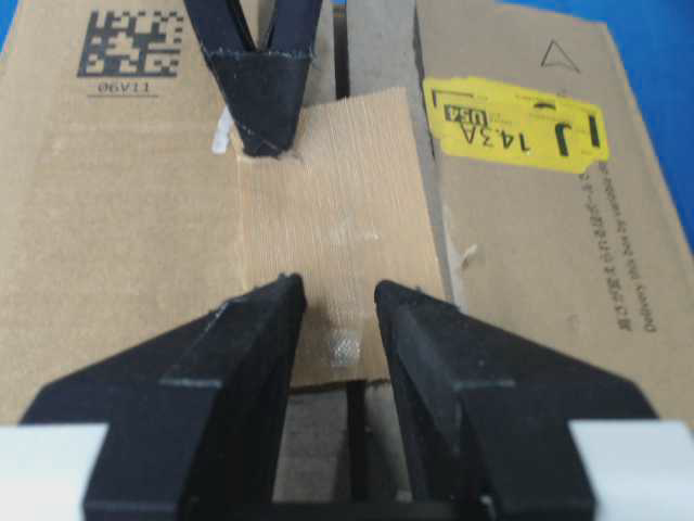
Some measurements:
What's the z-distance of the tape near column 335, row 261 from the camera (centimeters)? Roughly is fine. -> 18 centimeters
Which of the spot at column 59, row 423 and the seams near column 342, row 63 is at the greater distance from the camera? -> The seams near column 342, row 63
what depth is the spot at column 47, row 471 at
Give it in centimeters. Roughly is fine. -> 8 centimeters
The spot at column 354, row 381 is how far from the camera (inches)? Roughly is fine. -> 7 inches
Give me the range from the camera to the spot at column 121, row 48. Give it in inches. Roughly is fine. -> 9 inches
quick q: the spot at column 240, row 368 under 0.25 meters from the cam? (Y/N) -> Y
